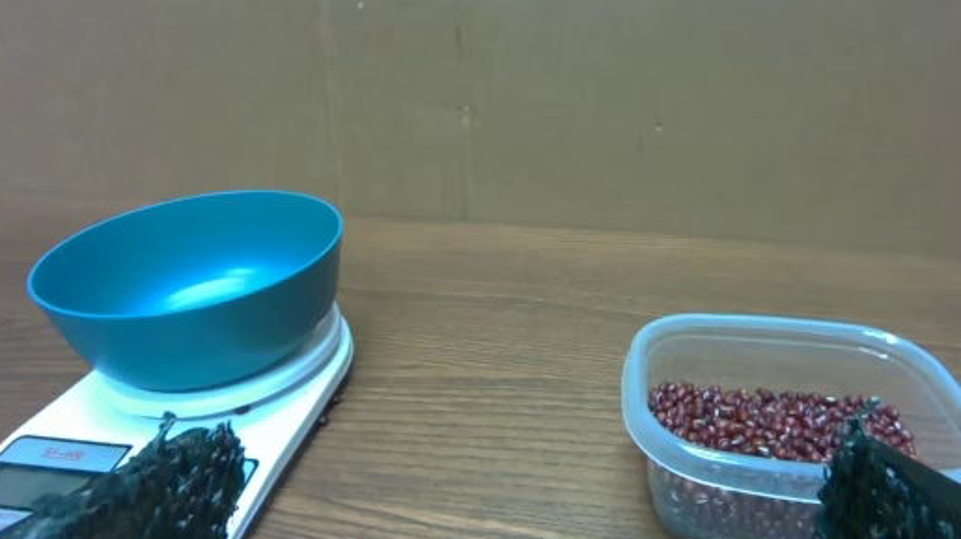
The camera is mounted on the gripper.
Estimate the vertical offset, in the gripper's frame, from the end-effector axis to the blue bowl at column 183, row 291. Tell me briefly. It's 13.6 cm down.
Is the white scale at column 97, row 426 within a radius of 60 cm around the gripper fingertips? yes
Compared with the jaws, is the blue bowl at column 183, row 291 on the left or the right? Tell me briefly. Left, as far as I can tell.
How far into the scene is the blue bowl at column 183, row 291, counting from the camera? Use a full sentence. The blue bowl at column 183, row 291 sits about 41.9 cm away.
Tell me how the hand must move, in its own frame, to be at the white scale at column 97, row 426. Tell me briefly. It's 24.6 cm left, 16.2 cm down and 18.7 cm forward.
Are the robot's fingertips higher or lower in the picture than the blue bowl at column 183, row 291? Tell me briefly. In the picture, the robot's fingertips appear lower than the blue bowl at column 183, row 291.
